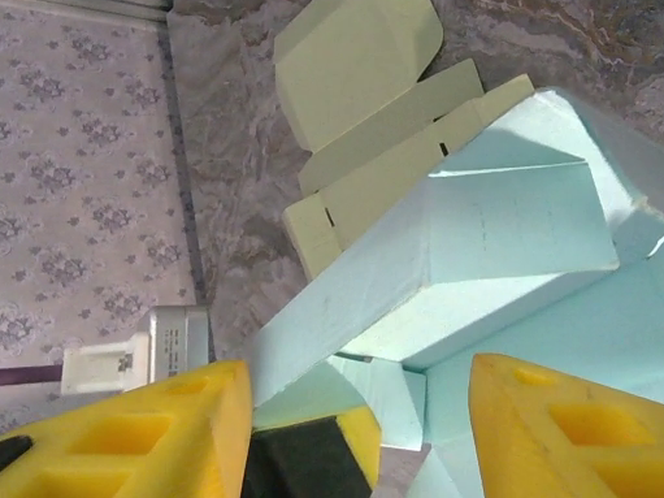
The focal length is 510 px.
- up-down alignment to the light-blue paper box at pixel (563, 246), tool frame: 6 mm up
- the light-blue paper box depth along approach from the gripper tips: 38 mm
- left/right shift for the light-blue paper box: 51 mm right
